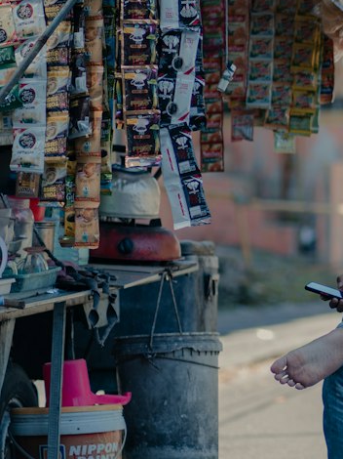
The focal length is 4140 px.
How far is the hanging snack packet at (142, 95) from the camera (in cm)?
1410.9
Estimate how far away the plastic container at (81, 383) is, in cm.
1453.1
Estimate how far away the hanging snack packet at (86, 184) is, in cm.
1397.7
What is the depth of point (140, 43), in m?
14.08
